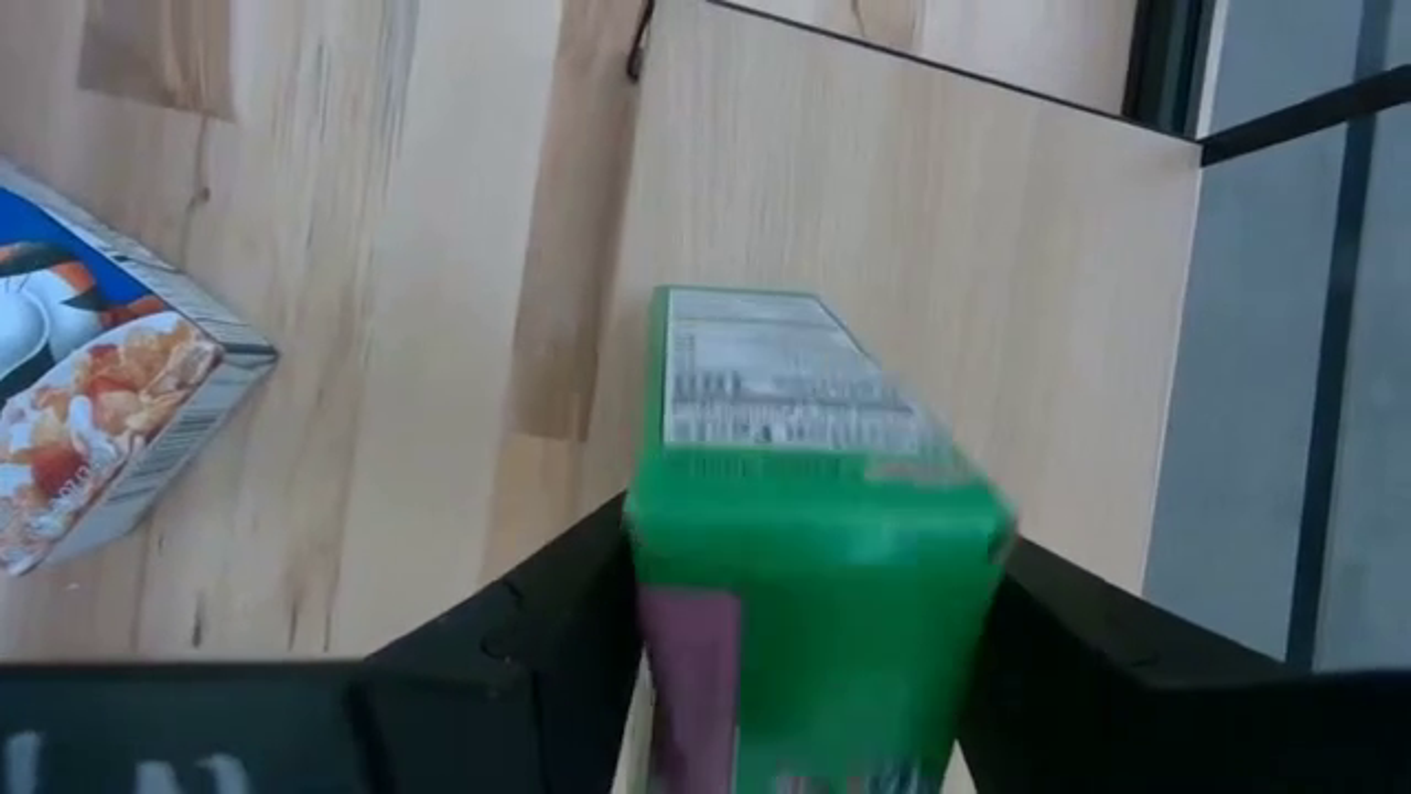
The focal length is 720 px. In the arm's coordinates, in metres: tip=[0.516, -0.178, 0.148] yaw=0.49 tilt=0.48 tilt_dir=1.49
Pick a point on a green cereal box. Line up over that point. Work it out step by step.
Green cereal box: at (805, 550)
Where the gripper would land: (783, 523)
Offset right in the picture ≈ -0.012 m (measured parallel to the ground, though from here the point appears right of the landing spot)
Offset up in the picture ≈ 0.002 m
Picture right, in the arm's axes = (cos(yaw), sin(yaw)) = (cos(0.49), sin(0.49)) = (0.882, 0.471)
Picture up, in the arm's axes = (-sin(yaw), cos(yaw)) = (-0.471, 0.882)
Move = offset right * picture right + offset up * picture up = -0.012 * (0.882, 0.471) + 0.002 * (-0.471, 0.882) = (-0.012, -0.004) m
Target = tip + move = (0.516, -0.178) + (-0.012, -0.004) = (0.504, -0.182) m
Distance to move = sqrt((-0.012)^2 + (-0.004)^2) = 0.013 m
Already lined up (within 0.02 m)? 0.013 < 0.02, so yes
